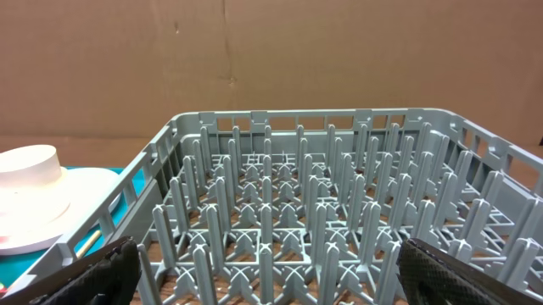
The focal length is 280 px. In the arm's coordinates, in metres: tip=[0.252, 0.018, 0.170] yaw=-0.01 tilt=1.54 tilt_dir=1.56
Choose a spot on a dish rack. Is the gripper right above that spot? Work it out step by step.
Dish rack: pixel (359, 160)
Spot straight below the gripper: below the image
Error right in the image ≈ 0.159 m
Error up in the image ≈ 0.370 m
Image right, in the arm's axes = (cos(yaw), sin(yaw)) = (cos(-0.01), sin(-0.01)) = (1.000, -0.010)
Image up, in the arm's axes = (-sin(yaw), cos(yaw)) = (0.010, 1.000)
Move = error right * image right + error up * image up = 0.159 * (1.000, -0.010) + 0.370 * (0.010, 1.000) = (0.163, 0.368) m
New position = tip + move = (0.252, 0.018) + (0.163, 0.368) = (0.415, 0.386) m
Distance to move = sqrt(0.163^2 + 0.368^2) = 0.402 m
Lined up (within 0.02 m)? 0.402 >= 0.02, so no
